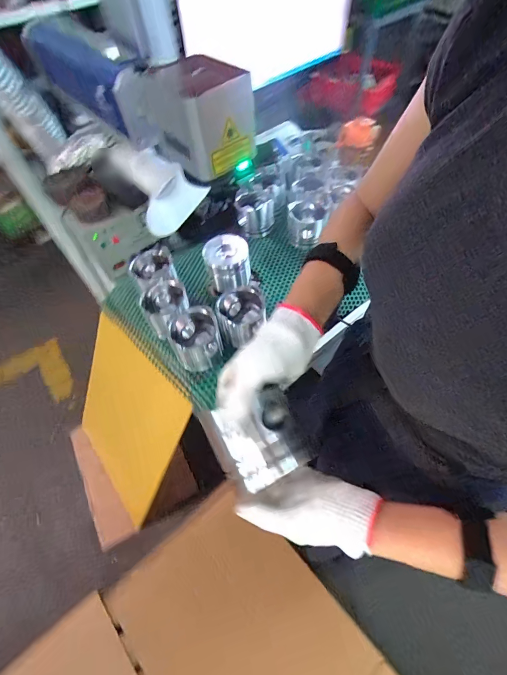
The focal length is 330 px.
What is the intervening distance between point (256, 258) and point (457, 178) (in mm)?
590

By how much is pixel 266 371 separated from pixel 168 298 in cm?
45.2

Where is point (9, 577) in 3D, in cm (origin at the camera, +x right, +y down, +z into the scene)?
(-100.4, 99.0, 136.3)

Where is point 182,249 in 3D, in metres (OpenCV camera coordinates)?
(-0.187, -0.233, 0.878)

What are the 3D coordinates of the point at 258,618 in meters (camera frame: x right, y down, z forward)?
(0.016, 0.939, 1.108)

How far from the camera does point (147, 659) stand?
913mm

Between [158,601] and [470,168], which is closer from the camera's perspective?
[470,168]

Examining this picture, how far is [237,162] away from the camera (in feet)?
1.565

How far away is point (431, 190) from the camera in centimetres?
25.6

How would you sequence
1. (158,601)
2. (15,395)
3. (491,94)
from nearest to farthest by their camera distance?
(491,94), (158,601), (15,395)

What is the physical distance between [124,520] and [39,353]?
0.986 m

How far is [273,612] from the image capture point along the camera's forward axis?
1.136 meters

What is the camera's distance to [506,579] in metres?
0.267

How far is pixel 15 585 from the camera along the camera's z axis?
1.368 metres

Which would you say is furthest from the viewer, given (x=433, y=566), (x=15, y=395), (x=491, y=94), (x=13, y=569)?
(x=15, y=395)

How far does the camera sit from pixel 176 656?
944 mm

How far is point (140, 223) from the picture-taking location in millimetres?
771

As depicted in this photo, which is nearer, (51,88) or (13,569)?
(51,88)

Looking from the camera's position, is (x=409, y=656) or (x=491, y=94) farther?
(x=409, y=656)

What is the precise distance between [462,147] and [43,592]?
1.989 m

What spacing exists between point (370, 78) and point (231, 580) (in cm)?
284.4

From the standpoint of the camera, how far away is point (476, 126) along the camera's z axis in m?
0.229

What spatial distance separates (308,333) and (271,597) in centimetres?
123.5
